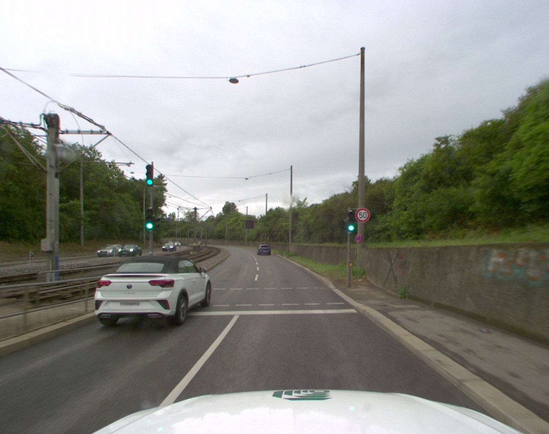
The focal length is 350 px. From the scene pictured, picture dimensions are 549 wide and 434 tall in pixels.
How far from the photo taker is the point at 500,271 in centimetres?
622

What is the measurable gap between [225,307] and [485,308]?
655cm

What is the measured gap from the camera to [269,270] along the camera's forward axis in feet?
76.3

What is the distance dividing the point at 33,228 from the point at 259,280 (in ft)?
101

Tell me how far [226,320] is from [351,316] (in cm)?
298

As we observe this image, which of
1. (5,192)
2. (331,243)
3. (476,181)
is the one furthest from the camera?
(5,192)

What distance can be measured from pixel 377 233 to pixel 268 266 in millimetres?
11297

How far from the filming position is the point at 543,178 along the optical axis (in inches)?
281

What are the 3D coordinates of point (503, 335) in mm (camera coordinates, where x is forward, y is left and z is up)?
(5383, -3811, -1940)

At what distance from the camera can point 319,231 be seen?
1133 inches

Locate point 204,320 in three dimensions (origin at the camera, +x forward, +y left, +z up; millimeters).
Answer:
(7954, 1572, -2370)

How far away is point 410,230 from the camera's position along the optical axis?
1459 centimetres

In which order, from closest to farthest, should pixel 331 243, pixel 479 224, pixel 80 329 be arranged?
pixel 80 329 → pixel 479 224 → pixel 331 243

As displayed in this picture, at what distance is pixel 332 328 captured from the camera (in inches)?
272

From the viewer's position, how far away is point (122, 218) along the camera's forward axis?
201 feet

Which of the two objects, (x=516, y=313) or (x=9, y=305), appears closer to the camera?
(x=516, y=313)

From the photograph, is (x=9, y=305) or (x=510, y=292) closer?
(x=510, y=292)

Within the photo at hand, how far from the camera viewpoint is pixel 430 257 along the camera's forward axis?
31.3ft

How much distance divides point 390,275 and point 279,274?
8656 millimetres

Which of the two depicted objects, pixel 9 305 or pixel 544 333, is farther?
pixel 9 305

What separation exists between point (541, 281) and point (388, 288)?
7830 mm

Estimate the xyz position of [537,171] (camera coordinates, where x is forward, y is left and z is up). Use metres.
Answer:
(7.01, -5.44, 0.92)

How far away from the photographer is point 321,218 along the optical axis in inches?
1214
